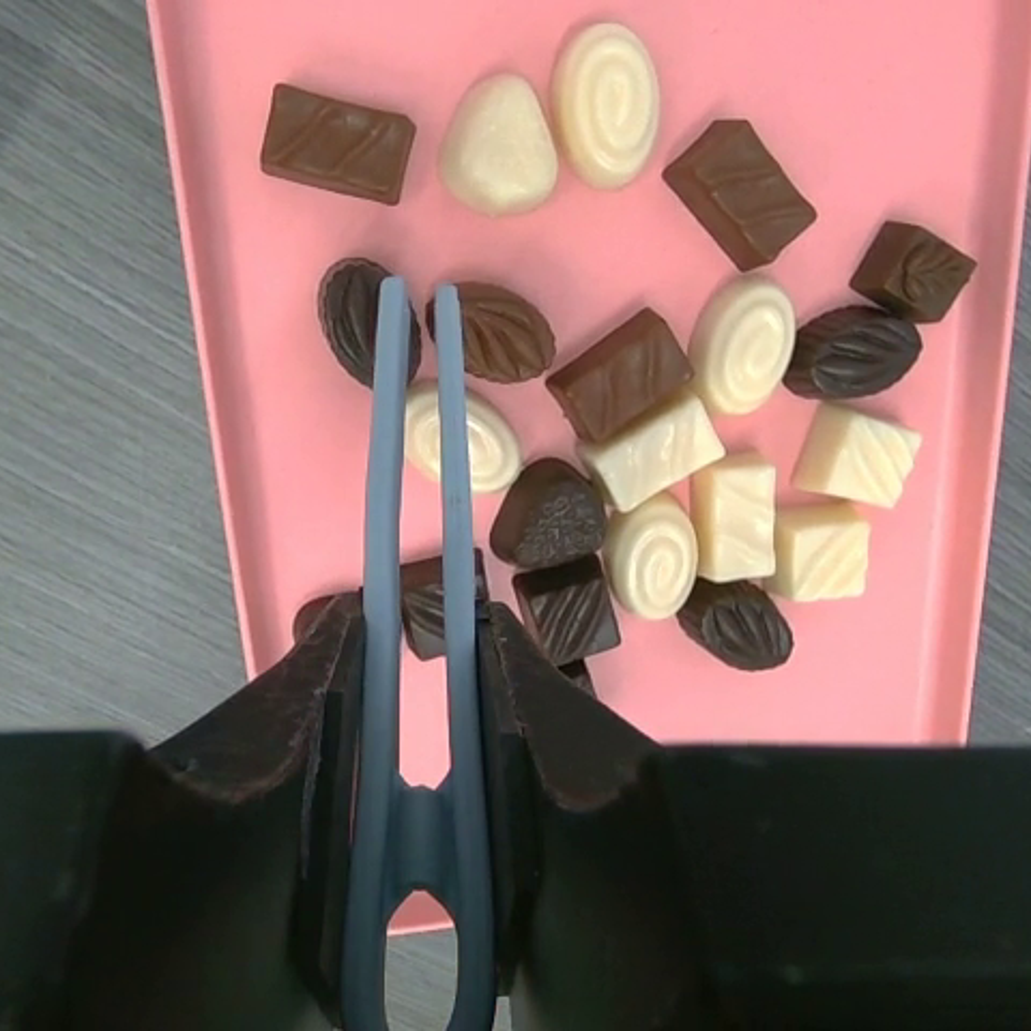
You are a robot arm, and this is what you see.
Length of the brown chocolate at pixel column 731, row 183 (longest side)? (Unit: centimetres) It measures roughly 3.5 centimetres.
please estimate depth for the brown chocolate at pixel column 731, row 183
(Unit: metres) Looks like 0.210 metres.
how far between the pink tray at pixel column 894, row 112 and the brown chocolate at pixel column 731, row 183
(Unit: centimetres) My estimate is 5.5 centimetres.
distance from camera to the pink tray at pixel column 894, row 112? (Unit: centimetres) Approximately 22.1 centimetres.
